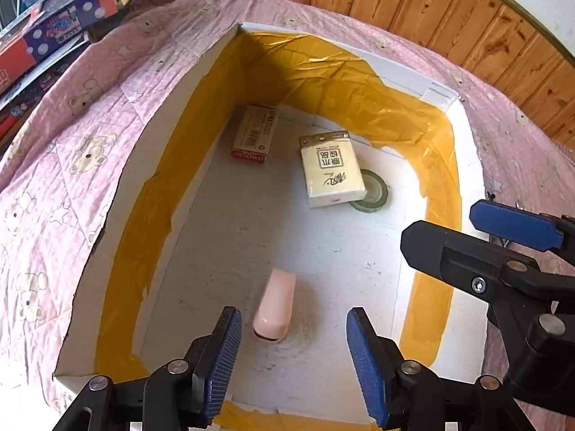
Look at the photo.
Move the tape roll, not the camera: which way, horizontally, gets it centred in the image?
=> left
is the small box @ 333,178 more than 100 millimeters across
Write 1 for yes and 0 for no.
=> 0
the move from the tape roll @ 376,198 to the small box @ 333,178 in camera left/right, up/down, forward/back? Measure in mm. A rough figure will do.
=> left 49, up 14 and back 26
